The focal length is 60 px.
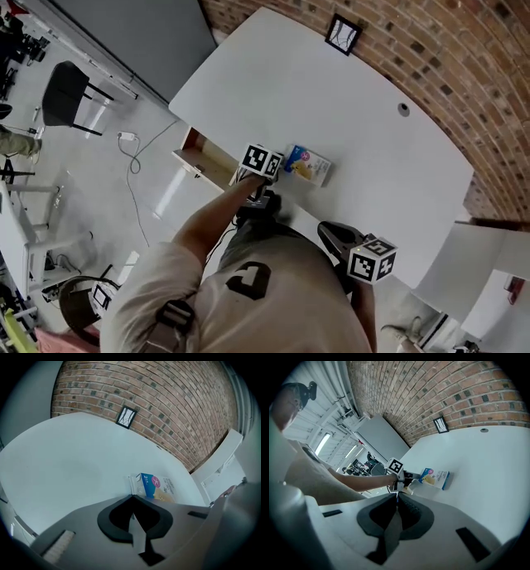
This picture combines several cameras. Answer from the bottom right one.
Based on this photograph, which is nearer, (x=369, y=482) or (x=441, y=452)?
(x=369, y=482)

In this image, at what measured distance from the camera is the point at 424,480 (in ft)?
0.956

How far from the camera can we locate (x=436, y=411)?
389 millimetres

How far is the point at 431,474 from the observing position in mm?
287

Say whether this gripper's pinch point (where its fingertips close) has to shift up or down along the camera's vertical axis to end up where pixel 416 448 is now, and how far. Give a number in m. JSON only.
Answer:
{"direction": "up", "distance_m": 0.221}

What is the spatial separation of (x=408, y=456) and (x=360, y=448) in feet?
16.065

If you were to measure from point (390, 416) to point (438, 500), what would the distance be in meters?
1.204

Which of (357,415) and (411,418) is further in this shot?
(357,415)

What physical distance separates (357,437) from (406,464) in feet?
2.929

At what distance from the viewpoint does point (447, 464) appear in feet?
0.872

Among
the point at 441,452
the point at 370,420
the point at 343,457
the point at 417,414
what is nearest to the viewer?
the point at 441,452

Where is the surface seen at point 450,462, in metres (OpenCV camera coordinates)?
(0.268, -0.008, 0.265)

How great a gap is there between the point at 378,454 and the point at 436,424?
911mm

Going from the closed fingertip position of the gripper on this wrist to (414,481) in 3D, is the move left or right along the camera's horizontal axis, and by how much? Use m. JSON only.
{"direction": "right", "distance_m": 0.105}

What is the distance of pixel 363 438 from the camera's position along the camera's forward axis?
88.5 centimetres

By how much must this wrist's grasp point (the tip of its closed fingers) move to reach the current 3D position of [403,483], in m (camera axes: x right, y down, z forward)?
(0.034, 0.049, 0.198)

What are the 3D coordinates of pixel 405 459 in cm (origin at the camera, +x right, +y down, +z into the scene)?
(7.8, -4.5, 69.1)

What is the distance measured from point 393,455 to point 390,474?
0.829m

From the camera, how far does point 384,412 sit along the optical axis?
87.0 cm

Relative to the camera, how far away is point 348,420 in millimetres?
1538

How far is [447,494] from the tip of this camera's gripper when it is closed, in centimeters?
21.6

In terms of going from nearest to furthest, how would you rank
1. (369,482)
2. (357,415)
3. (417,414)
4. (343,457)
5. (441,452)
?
1. (369,482)
2. (441,452)
3. (417,414)
4. (357,415)
5. (343,457)

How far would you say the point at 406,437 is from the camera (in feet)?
3.577

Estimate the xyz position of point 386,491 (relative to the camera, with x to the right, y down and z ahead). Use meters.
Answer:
(-0.381, 0.911, 1.871)

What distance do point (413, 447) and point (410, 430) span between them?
0.304m

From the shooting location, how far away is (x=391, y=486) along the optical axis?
0.301 m
